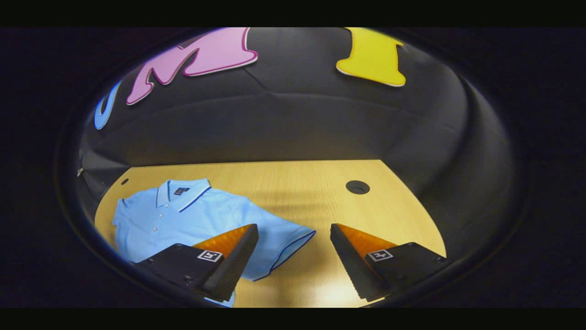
If you stretched a string from the spot at [192, 213] straight to the point at [181, 191], how long would it be? Report lengths in cm. Answer in JSON.
=> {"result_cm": 10.9}
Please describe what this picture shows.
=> The picture shows a light blue collared shirt lying on a wooden table in front of a dark backdrop with large colourful letters, with two gripper fingers in the foreground.
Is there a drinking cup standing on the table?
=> No, there is no drinking cup on the table.
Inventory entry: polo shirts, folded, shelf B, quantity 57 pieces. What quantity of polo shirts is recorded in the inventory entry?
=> The inventory entry records a quantity of 57 pieces.
